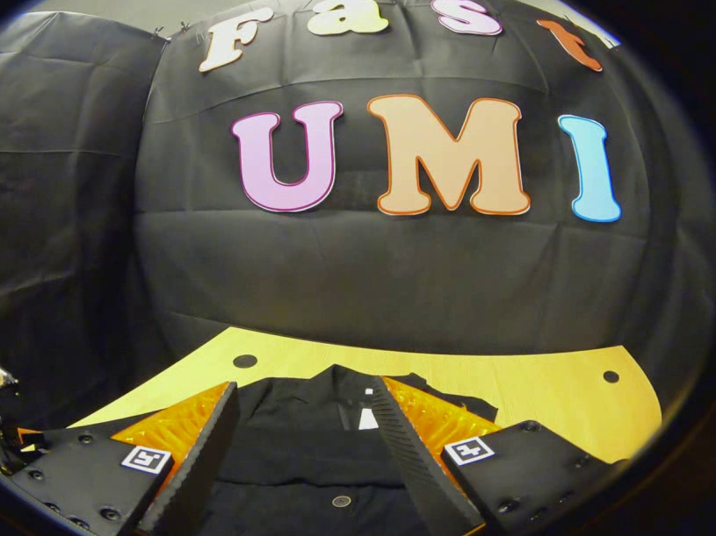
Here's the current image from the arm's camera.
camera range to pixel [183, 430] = 3 inches.
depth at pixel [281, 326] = 30 inches.
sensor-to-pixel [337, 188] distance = 26 inches.
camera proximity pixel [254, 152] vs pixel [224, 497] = Pixel [224, 497].
